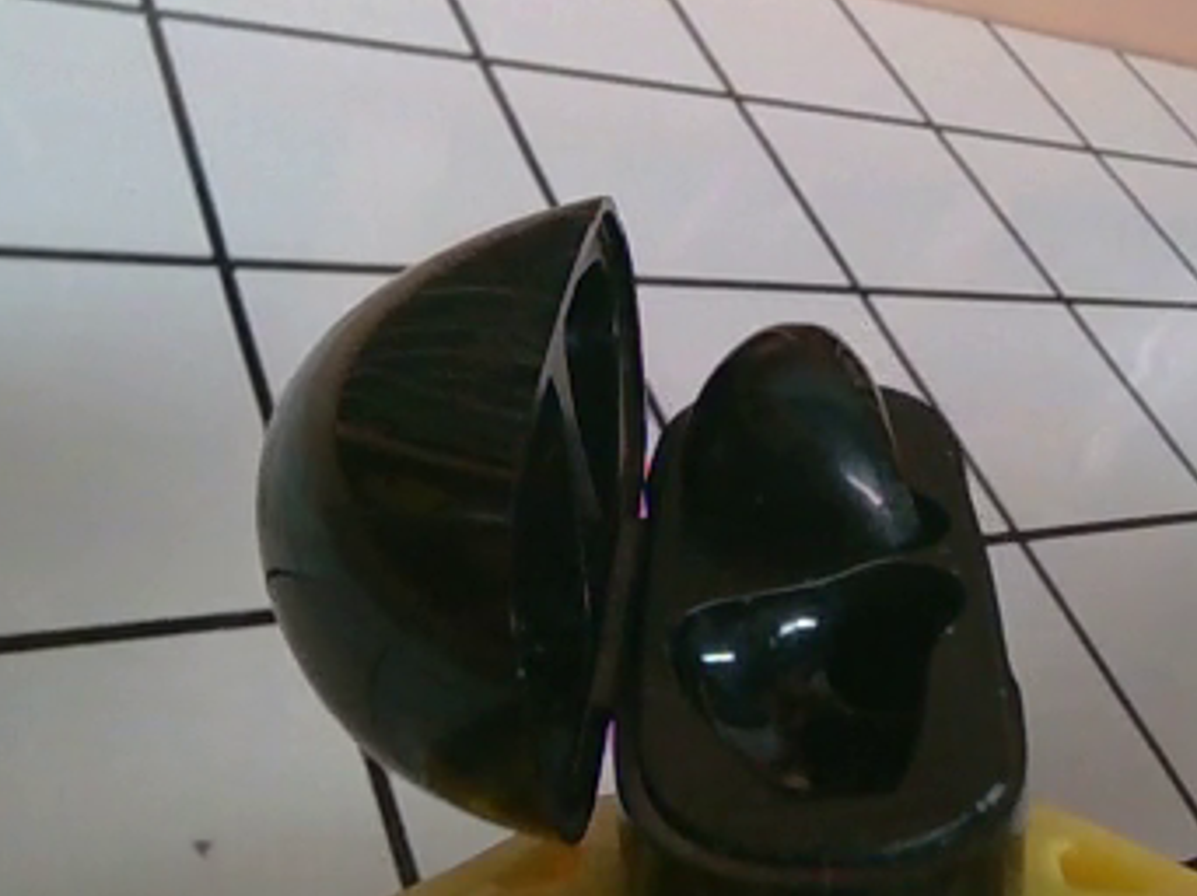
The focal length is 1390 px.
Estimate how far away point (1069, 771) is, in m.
0.337
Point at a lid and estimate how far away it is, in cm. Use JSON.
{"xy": [453, 516], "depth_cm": 6.3}
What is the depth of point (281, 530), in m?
0.067
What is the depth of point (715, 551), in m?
0.075
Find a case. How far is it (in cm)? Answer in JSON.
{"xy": [803, 694], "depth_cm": 7.1}
